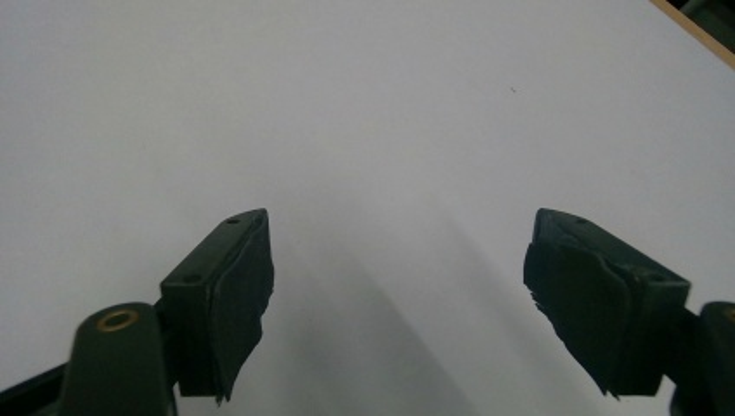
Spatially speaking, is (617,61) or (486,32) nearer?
(486,32)

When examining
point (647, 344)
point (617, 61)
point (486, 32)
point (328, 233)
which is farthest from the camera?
point (617, 61)

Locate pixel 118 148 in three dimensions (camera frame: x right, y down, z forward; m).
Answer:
(-0.088, -0.021, 0.133)

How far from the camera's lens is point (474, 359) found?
0.435 feet

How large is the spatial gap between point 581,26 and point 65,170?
1.050 feet

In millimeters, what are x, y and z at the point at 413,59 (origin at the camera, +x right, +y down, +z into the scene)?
(25, -79, 202)

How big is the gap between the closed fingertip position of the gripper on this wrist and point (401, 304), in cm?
3.6

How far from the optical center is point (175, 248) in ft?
0.402

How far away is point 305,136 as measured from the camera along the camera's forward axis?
6.24 inches

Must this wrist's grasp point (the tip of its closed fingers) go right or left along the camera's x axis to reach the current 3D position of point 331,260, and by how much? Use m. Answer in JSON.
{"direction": "left", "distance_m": 0.021}

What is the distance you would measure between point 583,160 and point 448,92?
81 mm

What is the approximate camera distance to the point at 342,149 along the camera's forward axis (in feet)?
0.525

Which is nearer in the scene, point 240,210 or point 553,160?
point 240,210

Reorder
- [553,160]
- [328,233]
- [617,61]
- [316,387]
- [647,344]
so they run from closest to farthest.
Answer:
[647,344]
[316,387]
[328,233]
[553,160]
[617,61]

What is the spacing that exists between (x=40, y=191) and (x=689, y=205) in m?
0.295

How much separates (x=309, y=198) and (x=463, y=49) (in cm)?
14.0

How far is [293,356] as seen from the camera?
0.385ft

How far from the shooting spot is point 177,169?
13.6 centimetres

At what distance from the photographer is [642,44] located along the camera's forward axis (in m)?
0.284

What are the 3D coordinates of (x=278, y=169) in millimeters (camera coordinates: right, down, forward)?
(-35, -15, 147)

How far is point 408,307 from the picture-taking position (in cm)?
13.5

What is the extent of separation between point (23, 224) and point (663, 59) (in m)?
0.386

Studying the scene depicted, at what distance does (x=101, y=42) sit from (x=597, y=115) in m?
0.256

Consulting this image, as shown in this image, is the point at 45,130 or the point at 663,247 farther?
the point at 663,247

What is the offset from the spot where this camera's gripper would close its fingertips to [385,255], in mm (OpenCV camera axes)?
(-2, 12, 30)

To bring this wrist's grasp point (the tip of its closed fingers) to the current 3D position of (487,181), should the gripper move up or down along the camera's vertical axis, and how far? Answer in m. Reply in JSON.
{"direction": "up", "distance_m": 0.019}

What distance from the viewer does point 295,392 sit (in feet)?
0.370
